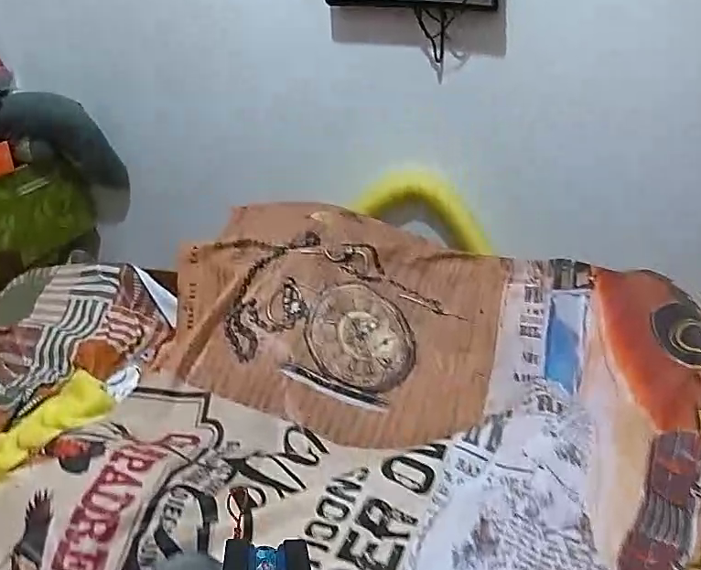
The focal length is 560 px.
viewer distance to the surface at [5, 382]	85 cm
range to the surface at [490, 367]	64 cm
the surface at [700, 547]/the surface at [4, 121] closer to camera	the surface at [700, 547]
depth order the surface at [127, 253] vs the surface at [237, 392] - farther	the surface at [127, 253]
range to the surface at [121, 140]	163 cm
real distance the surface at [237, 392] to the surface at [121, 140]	134 cm
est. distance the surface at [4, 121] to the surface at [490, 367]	142 cm
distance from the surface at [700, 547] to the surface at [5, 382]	103 cm
